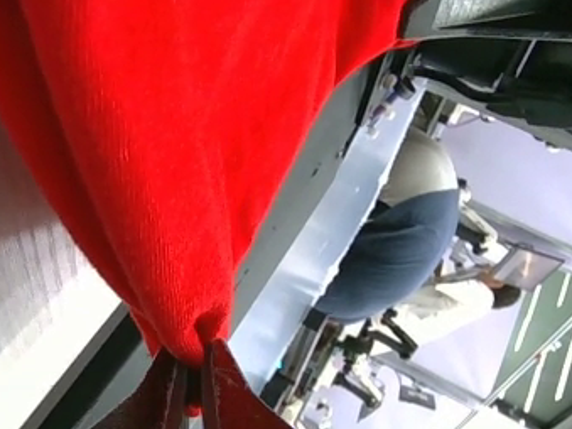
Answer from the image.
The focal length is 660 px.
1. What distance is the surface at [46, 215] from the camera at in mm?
136 mm
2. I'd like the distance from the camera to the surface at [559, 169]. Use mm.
3034 mm
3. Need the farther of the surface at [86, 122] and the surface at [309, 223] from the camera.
The surface at [309, 223]
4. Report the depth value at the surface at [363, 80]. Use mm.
416 mm
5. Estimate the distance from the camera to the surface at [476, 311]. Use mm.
3351 mm
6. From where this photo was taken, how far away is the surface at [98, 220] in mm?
117 mm
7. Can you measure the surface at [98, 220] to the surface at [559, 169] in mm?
3159 mm
